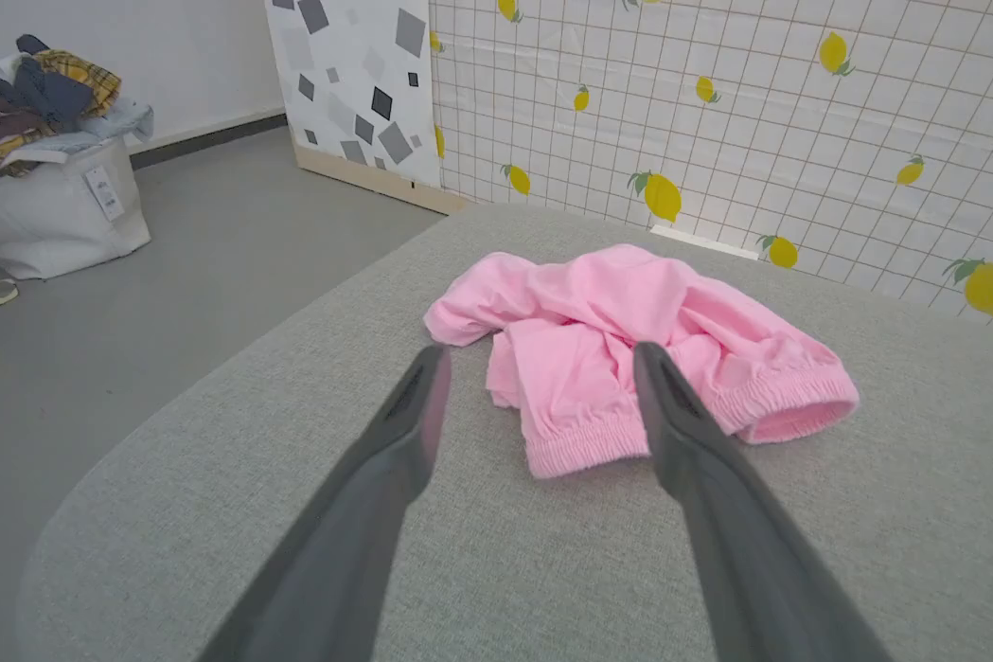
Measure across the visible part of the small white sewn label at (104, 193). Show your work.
Actual size ≈ 10.1 cm
Edge pixels: (92, 169), (116, 218)
Size in pixels = sqrt((116 - 92)^2 + (218 - 169)^2) = 55 px
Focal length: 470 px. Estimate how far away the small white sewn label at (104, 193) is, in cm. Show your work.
Distance = focal length * actual size / size in pixels = 470 * 10.1 / 55 = 86.3 cm
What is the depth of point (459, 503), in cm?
23.0
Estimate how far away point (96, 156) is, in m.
0.890
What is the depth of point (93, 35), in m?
1.087
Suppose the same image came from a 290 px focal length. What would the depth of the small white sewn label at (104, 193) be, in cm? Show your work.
Distance = focal length * actual size / size in pixels = 290 * 10.1 / 55 = 53.3 cm
